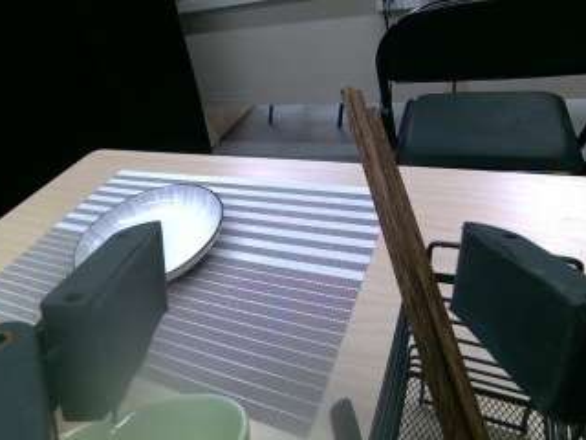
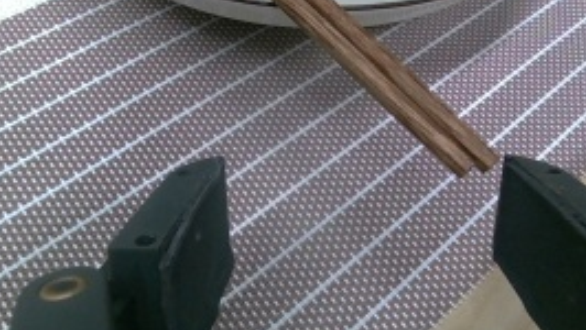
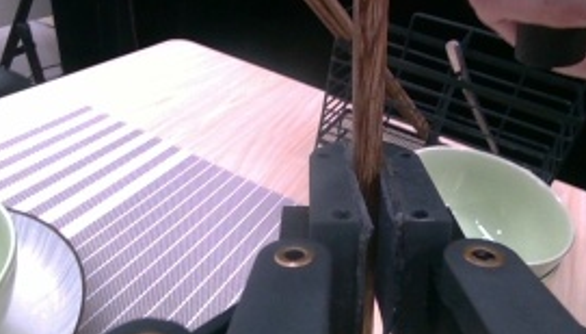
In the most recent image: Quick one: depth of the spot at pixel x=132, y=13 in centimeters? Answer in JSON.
{"estimate_cm": 151}
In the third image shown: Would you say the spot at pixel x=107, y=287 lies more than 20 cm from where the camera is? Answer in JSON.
{"estimate": true}
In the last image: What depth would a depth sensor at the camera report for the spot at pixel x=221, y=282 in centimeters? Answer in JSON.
{"estimate_cm": 33}
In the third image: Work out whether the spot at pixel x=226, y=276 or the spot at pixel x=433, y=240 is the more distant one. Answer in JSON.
{"estimate": "spot at pixel x=226, y=276"}
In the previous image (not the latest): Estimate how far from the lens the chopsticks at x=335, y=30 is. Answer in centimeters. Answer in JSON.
{"estimate_cm": 11}
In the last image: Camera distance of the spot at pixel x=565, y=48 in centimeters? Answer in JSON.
{"estimate_cm": 15}
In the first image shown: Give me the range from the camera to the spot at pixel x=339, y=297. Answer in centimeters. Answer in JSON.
{"estimate_cm": 37}
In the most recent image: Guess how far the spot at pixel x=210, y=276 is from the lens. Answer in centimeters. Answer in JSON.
{"estimate_cm": 33}
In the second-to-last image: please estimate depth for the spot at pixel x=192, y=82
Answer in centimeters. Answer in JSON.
{"estimate_cm": 15}
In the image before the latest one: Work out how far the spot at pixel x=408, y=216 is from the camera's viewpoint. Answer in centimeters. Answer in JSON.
{"estimate_cm": 13}
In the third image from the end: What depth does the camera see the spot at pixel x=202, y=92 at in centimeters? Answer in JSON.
{"estimate_cm": 192}
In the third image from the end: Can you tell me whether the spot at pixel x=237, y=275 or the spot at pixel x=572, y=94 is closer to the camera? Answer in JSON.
{"estimate": "spot at pixel x=237, y=275"}
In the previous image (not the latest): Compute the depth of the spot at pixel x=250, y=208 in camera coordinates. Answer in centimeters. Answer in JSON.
{"estimate_cm": 13}
